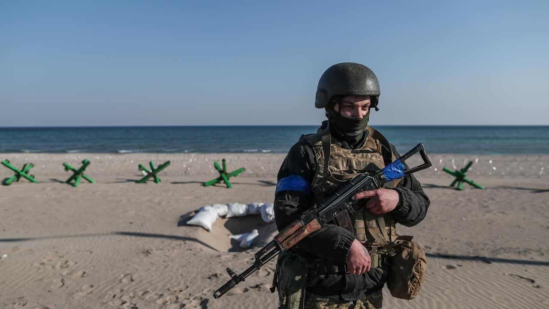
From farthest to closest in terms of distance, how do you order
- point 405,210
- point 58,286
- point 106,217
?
point 106,217 → point 58,286 → point 405,210

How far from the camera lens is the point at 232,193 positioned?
445 inches

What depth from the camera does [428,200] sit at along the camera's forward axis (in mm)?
2406

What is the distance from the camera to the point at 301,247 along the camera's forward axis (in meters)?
2.10

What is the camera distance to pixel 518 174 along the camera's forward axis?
17312mm

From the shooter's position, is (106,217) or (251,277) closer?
(251,277)

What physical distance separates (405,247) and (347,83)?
107 cm

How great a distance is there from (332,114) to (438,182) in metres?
12.7

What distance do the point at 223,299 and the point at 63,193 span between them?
840 cm

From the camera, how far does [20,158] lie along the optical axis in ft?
73.9

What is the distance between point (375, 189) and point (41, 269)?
5806mm

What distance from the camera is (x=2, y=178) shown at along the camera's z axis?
15.1 m

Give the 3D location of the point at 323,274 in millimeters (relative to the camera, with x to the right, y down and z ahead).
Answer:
(286, 702, 2168)

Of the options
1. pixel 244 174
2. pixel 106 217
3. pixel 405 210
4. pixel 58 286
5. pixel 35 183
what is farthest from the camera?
pixel 244 174

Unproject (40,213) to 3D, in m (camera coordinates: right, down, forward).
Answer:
(-5.63, 1.42, 8.89)

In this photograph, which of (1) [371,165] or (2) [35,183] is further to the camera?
(2) [35,183]

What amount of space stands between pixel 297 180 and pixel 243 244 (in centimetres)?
555

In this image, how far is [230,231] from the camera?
819cm

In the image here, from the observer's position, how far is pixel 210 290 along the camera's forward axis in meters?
4.97

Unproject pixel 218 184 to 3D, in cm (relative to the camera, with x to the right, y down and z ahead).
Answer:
(-194, 105, 1277)

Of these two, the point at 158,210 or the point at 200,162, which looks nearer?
the point at 158,210

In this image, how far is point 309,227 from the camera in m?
2.00

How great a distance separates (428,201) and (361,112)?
723 millimetres
